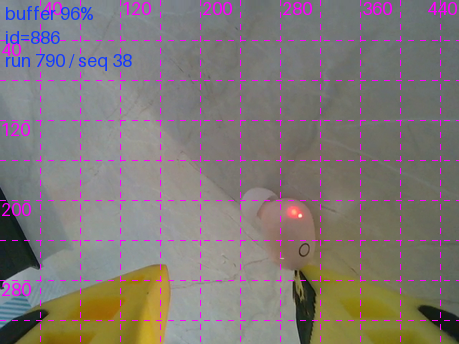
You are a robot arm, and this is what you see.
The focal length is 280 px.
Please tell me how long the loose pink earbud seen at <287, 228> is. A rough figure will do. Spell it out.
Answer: three centimetres
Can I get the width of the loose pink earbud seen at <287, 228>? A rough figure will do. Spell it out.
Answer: two centimetres
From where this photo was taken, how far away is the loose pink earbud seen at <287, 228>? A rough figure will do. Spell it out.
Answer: eight centimetres
